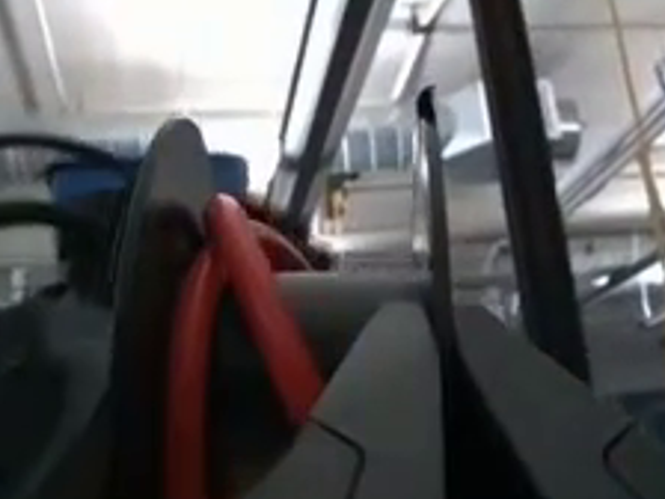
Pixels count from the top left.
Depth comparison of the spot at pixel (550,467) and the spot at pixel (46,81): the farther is the spot at pixel (46,81).
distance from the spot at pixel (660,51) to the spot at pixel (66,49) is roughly 243 cm
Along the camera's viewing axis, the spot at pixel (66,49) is 370 cm out.
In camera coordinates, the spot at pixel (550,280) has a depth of 72 cm.
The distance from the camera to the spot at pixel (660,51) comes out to 397 cm.
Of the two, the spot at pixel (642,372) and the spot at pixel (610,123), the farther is the spot at pixel (642,372).
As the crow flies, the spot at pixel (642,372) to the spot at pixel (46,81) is 350 cm.
